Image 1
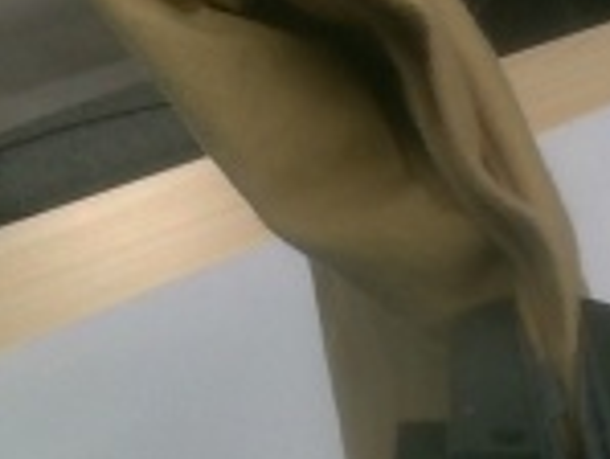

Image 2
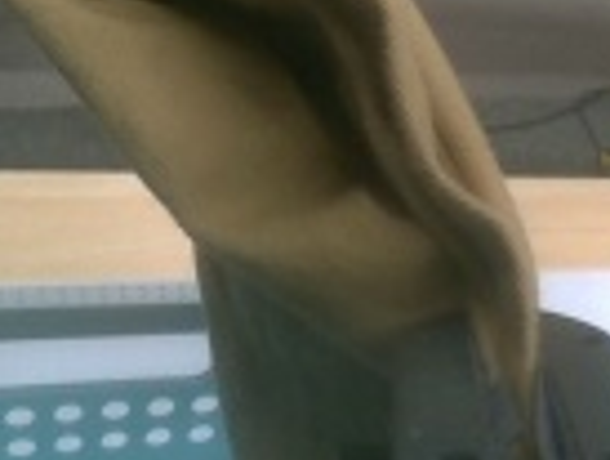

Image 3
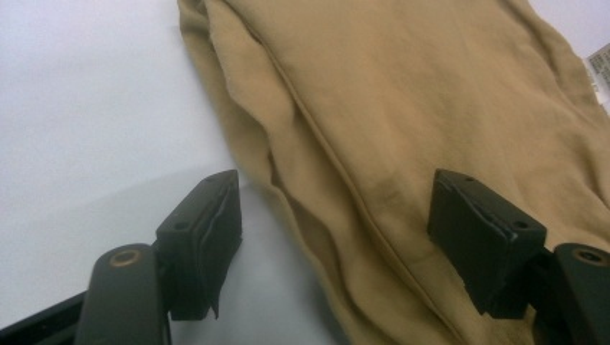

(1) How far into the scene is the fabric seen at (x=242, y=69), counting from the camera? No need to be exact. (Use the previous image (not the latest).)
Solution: around 4 inches
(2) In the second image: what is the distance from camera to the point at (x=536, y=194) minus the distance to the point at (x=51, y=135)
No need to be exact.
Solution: around -37 inches
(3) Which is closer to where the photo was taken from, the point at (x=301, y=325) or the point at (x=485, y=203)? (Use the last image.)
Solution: the point at (x=485, y=203)
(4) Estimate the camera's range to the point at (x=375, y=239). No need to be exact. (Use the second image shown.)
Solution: around 4 inches
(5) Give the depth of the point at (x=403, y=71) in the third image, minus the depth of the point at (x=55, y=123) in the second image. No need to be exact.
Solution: -56 inches
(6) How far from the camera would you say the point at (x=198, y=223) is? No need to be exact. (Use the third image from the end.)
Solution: around 20 inches
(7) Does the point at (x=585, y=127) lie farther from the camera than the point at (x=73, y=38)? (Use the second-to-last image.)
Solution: yes
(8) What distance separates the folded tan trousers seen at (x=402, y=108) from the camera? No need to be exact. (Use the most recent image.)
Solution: around 4 inches
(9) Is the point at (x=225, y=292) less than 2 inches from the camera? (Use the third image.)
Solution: no
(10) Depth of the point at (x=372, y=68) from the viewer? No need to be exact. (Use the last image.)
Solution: around 4 inches
